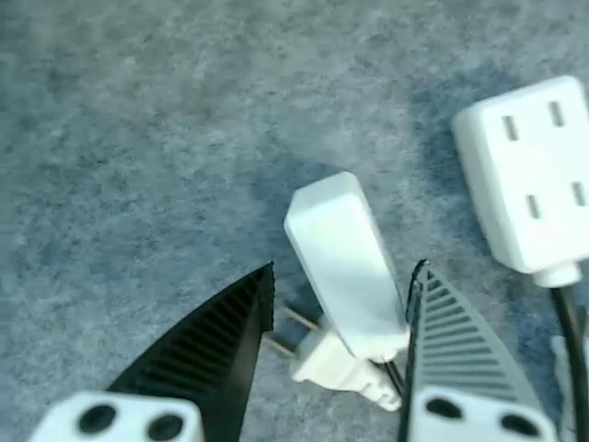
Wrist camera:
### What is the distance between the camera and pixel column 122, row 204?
16 cm.

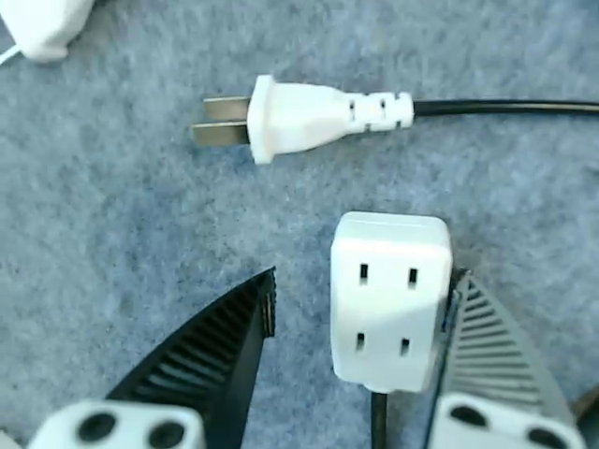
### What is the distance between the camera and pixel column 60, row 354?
19 cm.

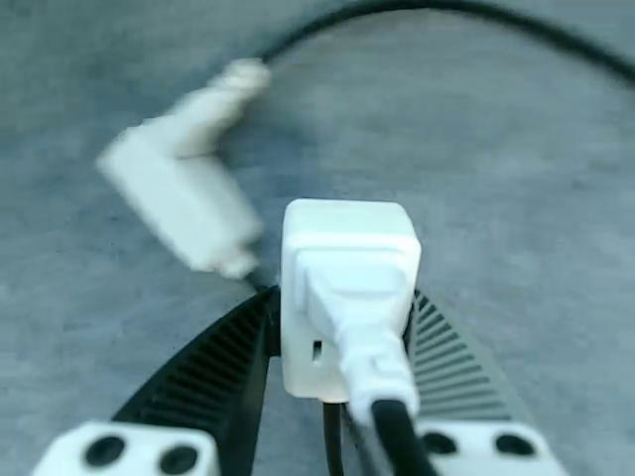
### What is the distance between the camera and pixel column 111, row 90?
17 cm.

